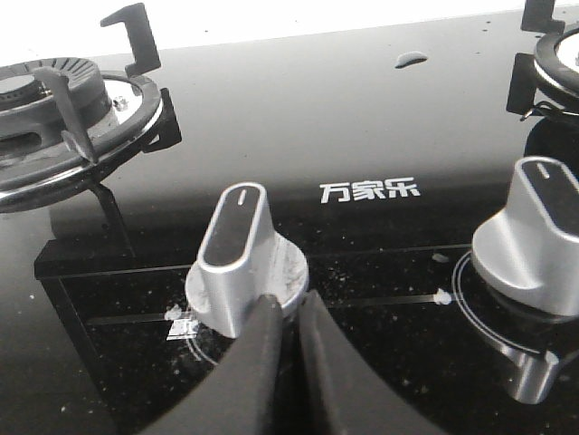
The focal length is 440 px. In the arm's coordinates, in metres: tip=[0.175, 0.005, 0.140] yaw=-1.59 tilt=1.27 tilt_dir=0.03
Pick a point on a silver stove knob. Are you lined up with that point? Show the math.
Silver stove knob: pixel (237, 258)
Spot straight below the gripper: (302, 392)
Error right in the image ≈ -0.013 m
Error up in the image ≈ 0.019 m
Image right, in the arm's axes = (cos(yaw), sin(yaw)) = (cos(-1.59), sin(-1.59)) = (-0.019, -1.000)
Image up, in the arm's axes = (-sin(yaw), cos(yaw)) = (1.000, -0.019)
Move = error right × image right + error up × image up = -0.013 × (-0.019, -1.000) + 0.019 × (1.000, -0.019) = (0.019, 0.013) m
Target = tip + move = (0.175, 0.005) + (0.019, 0.013) = (0.194, 0.018) m
Length of the move = √(0.019² + 0.013²) = 0.023 m
Lined up (within 0.02 m)? 0.023 ≥ 0.02, so no
